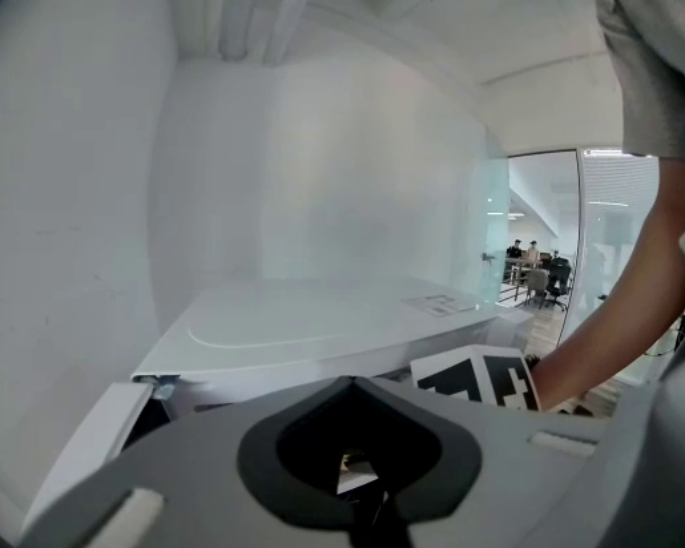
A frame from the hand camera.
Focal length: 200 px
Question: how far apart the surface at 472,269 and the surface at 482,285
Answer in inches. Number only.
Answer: 11.2

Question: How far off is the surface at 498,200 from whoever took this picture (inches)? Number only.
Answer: 67.3

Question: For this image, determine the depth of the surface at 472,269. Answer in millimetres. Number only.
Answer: 1666

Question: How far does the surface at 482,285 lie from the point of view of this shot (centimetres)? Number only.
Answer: 178.3

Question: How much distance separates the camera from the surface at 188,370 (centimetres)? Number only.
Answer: 9.7

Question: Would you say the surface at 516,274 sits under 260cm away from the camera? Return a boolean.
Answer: false

